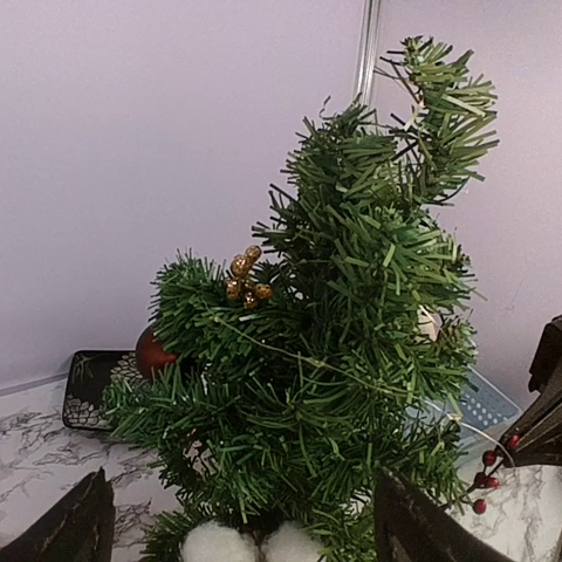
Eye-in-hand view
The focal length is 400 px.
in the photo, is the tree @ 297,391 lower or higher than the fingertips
higher
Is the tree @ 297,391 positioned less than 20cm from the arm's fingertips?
yes
